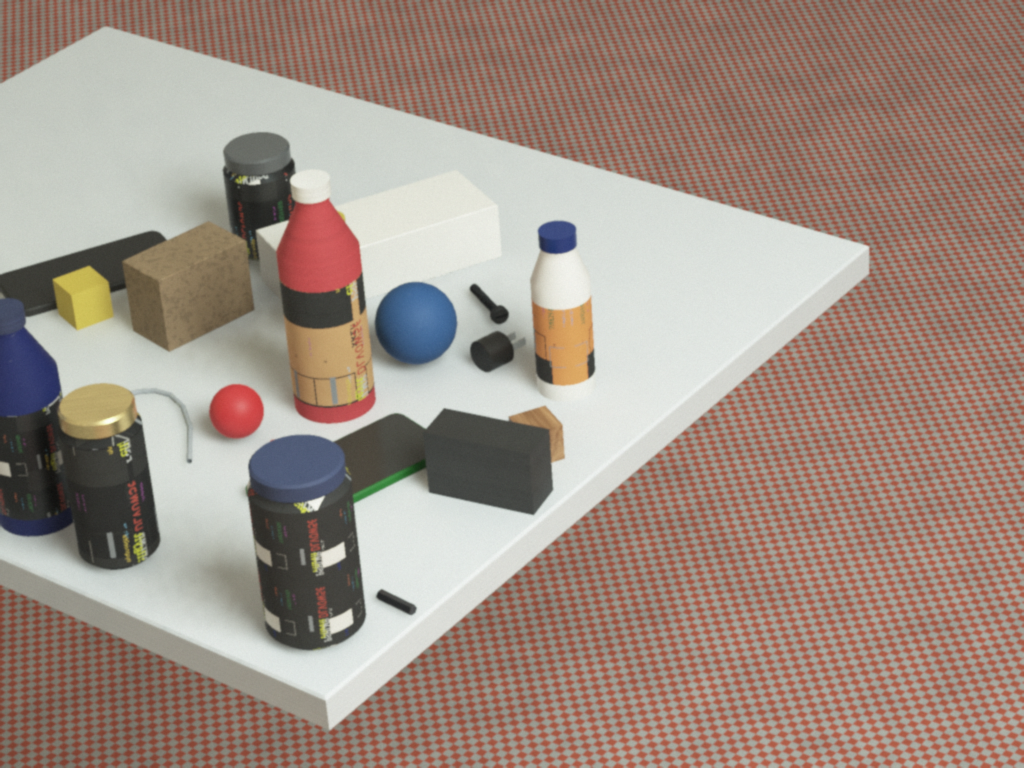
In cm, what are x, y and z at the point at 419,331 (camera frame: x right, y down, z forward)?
(-7.4, -4.2, 228.5)

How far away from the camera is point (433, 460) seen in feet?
7.058

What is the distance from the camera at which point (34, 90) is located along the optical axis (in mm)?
2802

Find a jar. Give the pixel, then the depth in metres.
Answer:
[108, 476], 2.061 metres

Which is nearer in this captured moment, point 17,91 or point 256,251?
point 256,251

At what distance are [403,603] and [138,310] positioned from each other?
1.515 feet

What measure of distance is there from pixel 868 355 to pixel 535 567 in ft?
1.949

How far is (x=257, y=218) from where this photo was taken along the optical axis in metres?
2.458

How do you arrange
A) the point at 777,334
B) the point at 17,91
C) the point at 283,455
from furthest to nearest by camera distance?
the point at 17,91 > the point at 777,334 > the point at 283,455

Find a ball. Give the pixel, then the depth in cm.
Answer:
(236,411), 222.3 cm

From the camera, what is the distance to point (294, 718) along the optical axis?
3.077 metres

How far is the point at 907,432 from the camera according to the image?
3.468 metres

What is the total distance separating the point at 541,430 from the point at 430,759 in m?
0.949

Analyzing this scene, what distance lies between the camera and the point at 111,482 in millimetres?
2064

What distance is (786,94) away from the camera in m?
4.247

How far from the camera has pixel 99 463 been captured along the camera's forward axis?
205.4cm

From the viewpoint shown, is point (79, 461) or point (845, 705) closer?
point (79, 461)

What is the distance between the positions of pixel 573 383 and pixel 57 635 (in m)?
1.156

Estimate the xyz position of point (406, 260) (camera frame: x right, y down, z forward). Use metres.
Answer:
(-0.089, -0.104, 2.422)
